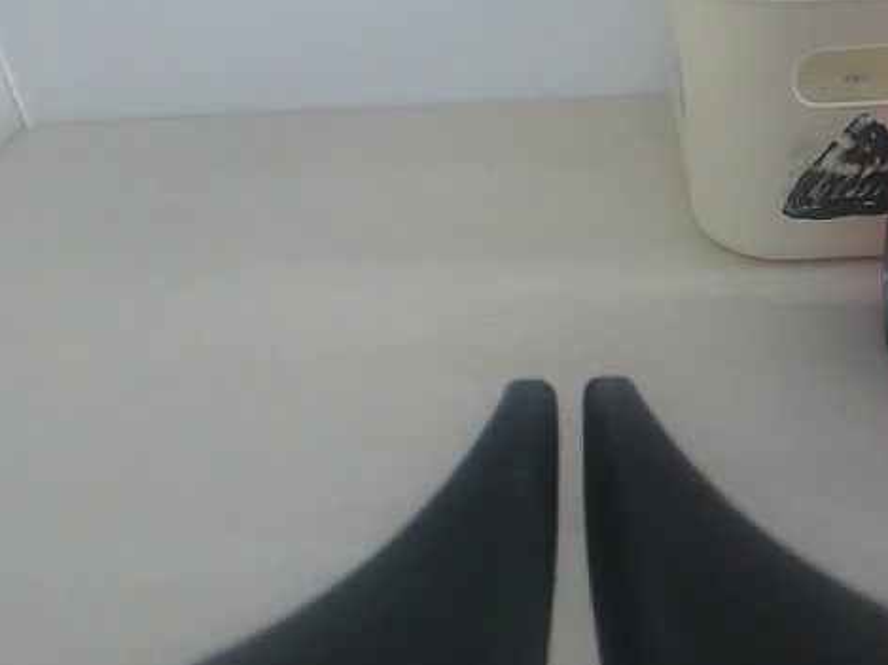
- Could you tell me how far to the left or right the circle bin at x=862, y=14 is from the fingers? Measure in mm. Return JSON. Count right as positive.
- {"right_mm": 123}
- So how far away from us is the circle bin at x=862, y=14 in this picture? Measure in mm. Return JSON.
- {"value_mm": 398}
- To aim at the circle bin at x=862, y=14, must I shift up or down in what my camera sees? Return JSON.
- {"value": "up"}
